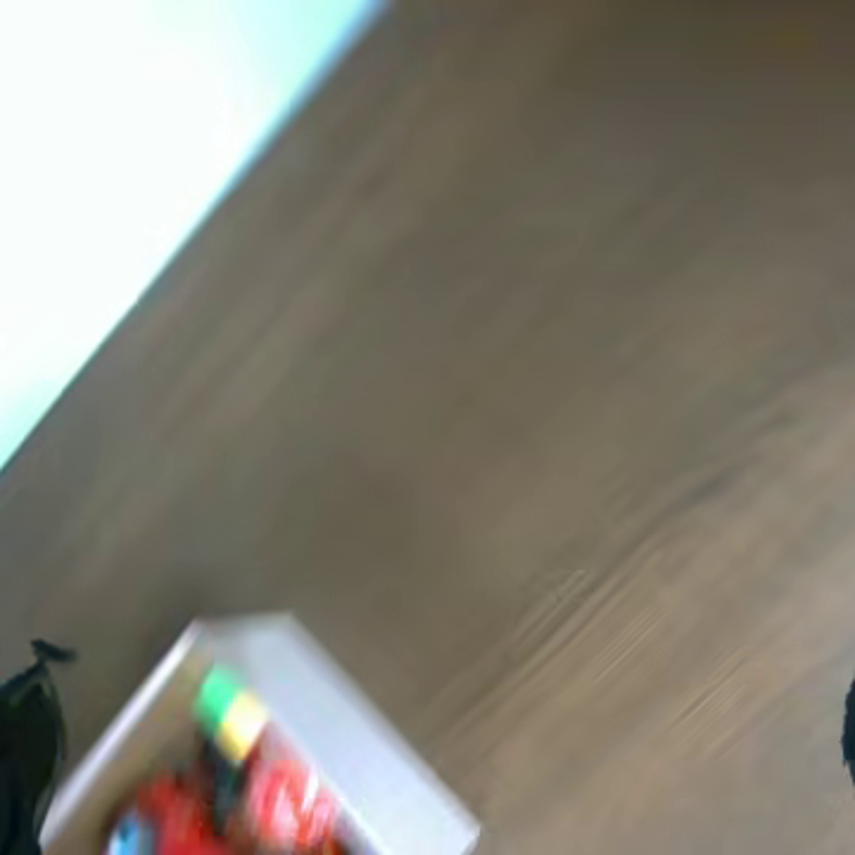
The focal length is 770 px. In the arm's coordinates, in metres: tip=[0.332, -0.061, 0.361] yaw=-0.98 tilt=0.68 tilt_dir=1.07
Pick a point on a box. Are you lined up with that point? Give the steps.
Box: pixel (374, 749)
Spot straight below the gripper: (667, 588)
Error right in the image ≈ -0.164 m
Error up in the image ≈ -0.094 m
Image right, in the arm's axes = (cos(yaw), sin(yaw)) = (cos(-0.98), sin(-0.98)) = (0.557, -0.830)
Image up, in the arm's axes = (-sin(yaw), cos(yaw)) = (0.830, 0.557)
Move = error right × image right + error up × image up = -0.164 × (0.557, -0.830) + (-0.094) × (0.830, 0.557) = (-0.169, 0.084) m
Target = tip + move = (0.332, -0.061) + (-0.169, 0.084) = (0.163, 0.023) m
Length of the move = √((-0.169)² + 0.084²) = 0.189 m
Lined up (within 0.02 m)? 0.189 ≥ 0.02, so no
